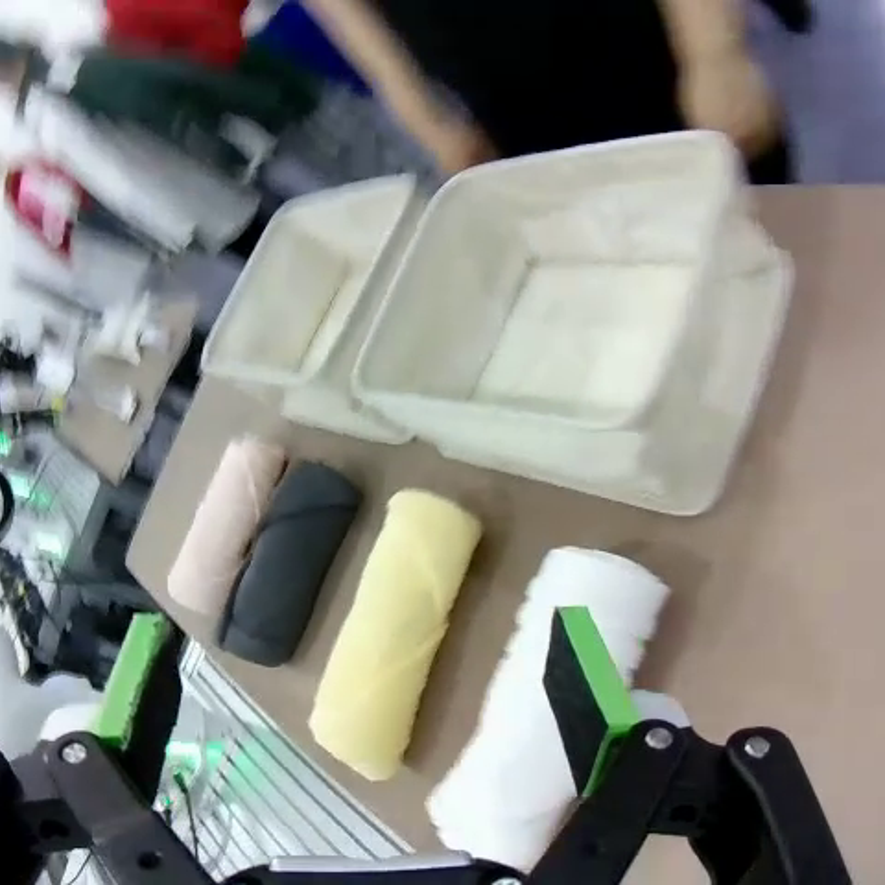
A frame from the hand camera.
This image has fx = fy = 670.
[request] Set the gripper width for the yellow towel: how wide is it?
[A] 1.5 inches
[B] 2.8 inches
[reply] [B]
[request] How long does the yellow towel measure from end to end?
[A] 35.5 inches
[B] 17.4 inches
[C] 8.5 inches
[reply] [C]
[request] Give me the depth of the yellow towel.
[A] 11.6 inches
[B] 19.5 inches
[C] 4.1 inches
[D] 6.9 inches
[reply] [B]
